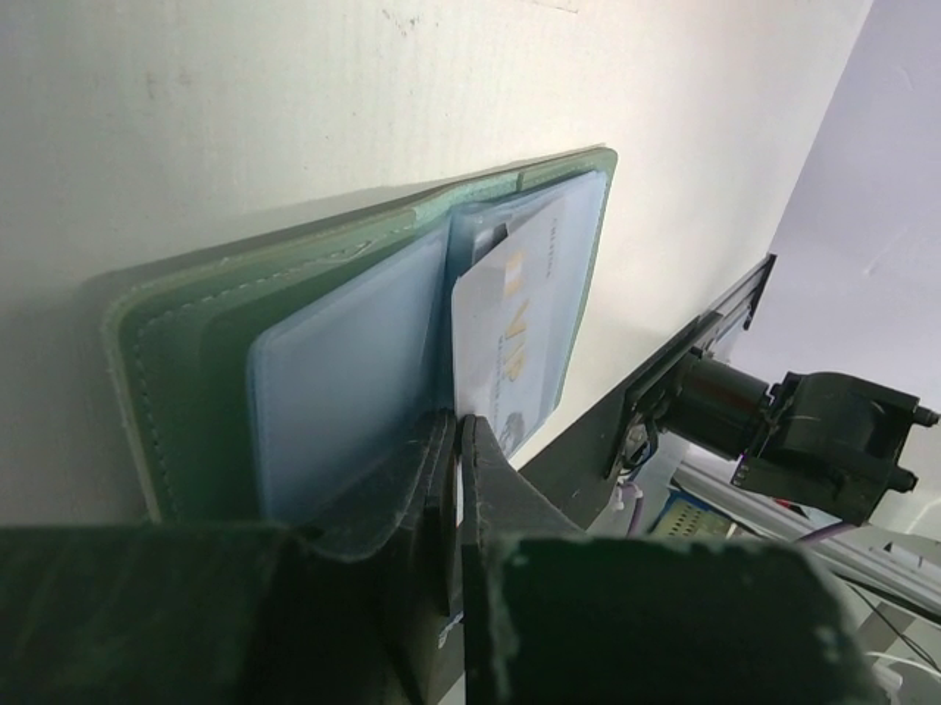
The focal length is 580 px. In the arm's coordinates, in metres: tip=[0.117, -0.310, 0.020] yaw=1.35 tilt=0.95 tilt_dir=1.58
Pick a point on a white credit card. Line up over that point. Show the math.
White credit card: pixel (515, 331)
Going straight down, the gripper lands at: (423, 400)
Gap right in the picture: about 0.023 m
Gap up in the picture: about 0.014 m
Picture right, in the arm's axes = (cos(yaw), sin(yaw)) = (cos(1.35), sin(1.35)) = (0.219, 0.976)
Picture up, in the arm's axes = (-sin(yaw), cos(yaw)) = (-0.976, 0.219)
Move = gap right * picture right + gap up * picture up = 0.023 * (0.219, 0.976) + 0.014 * (-0.976, 0.219) = (-0.009, 0.026) m
New position = tip + move = (0.117, -0.310) + (-0.009, 0.026) = (0.108, -0.284) m
Distance to move = sqrt((-0.009)^2 + 0.026^2) = 0.028 m
Already lined up (within 0.02 m)? 0.028 >= 0.02, so no
